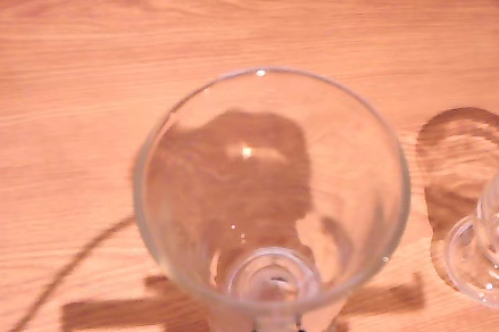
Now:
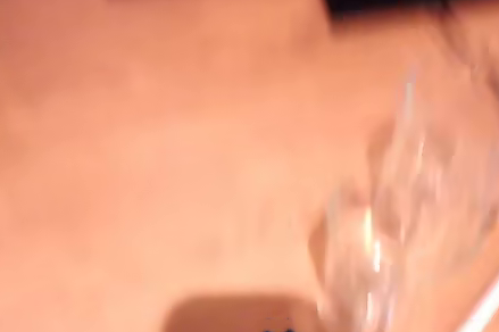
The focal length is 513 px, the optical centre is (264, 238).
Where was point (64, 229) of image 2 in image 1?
[53, 181]
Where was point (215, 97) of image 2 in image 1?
[252, 38]
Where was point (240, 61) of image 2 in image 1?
out of view
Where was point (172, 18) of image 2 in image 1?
out of view
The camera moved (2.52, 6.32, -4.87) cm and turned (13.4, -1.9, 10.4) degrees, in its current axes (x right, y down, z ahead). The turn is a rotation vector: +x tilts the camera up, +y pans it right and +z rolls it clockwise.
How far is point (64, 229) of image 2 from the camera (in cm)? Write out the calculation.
In image 1: (53, 181)
Lens distortion: small
Corrected for the turn = (53, 181) rotated by (-13.4, 1.9, -10.4) degrees = (75, 338)
Shift in y = 338 - 229 = 109 px
Pixels from centre = 338 - 238 = 100 px
Depth = (focal length * move down - pixels from centre * move ahead) / shift = (513 * 6.32 - 100 * (-4.87)) / 109 = (3242.16 - (-487)) / 109 = 3729.16 / 109 = 34.2 cm
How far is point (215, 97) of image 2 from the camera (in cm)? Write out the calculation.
In image 1: (252, 38)
Lens distortion: small
Corrected for the turn = (252, 38) rotated by (-13.4, 1.9, -10.4) degrees = (246, 170)
Shift in y = 170 - 97 = 73 px
Pixels from centre = 170 - 238 = -68 px
Depth = (focal length * move down - pixels from centre * move ahead) / shift = (513 * 6.32 - (-68) * (-4.87)) / 73 = (3242.16 - 331.16) / 73 = 2911 / 73 = 39.9 cm
